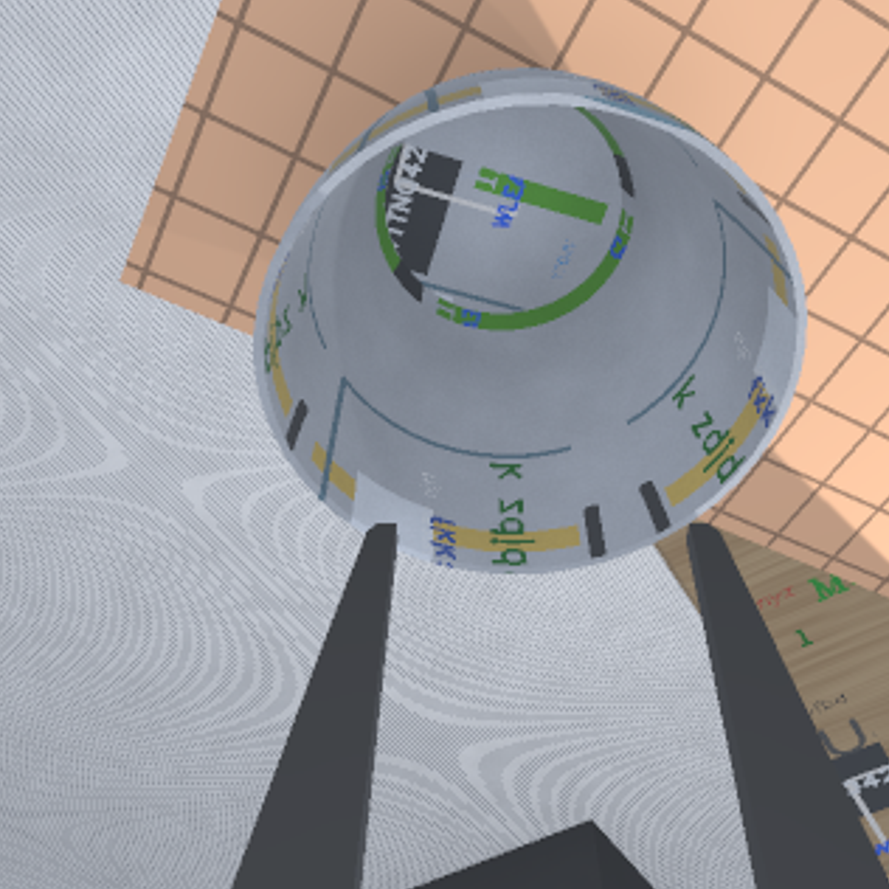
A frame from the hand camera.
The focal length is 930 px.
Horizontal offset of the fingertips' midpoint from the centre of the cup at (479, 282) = 0.3 inches
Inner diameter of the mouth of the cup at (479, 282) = 3.7 inches
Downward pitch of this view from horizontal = 54 deg
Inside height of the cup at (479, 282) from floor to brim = 3.1 inches
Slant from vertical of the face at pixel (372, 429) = 10 deg
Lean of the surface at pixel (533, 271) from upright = 90 deg
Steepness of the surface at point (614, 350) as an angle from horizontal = 74 deg
